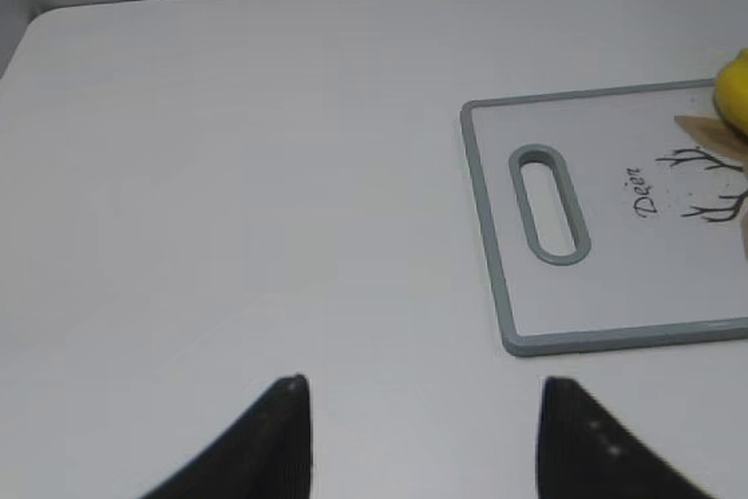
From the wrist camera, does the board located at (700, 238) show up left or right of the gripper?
right
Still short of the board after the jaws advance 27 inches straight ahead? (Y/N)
N
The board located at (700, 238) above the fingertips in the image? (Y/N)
Y
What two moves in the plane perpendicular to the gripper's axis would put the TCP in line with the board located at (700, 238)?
right 7.1 inches and down 2.7 inches
